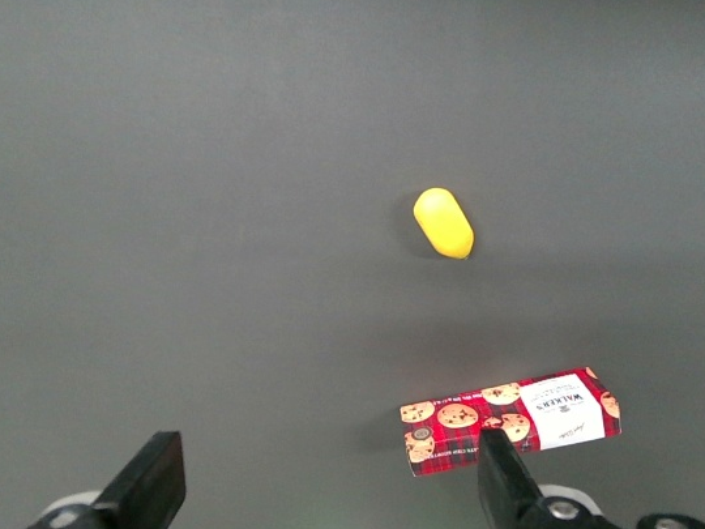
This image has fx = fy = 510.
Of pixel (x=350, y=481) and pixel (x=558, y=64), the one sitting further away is pixel (x=350, y=481).
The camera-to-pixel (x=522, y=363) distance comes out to 62 centimetres.
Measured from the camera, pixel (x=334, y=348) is 61 centimetres away.
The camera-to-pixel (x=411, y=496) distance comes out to 66 centimetres.
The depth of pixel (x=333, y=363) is 62 centimetres.
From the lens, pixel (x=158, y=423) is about 66 centimetres away.
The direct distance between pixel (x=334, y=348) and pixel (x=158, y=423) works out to 26 centimetres.
